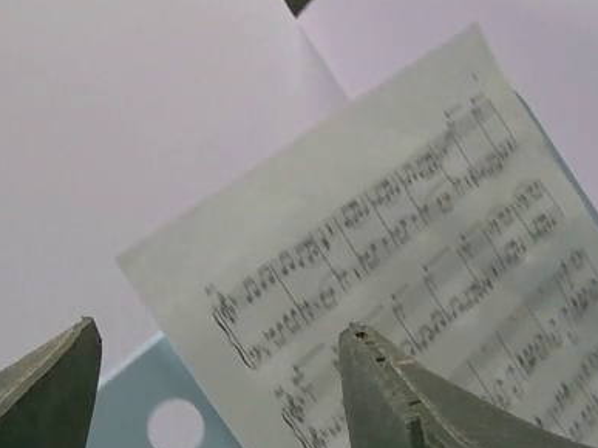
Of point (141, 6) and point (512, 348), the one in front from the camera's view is point (512, 348).
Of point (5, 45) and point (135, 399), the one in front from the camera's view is point (135, 399).
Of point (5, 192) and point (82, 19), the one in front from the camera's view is point (5, 192).
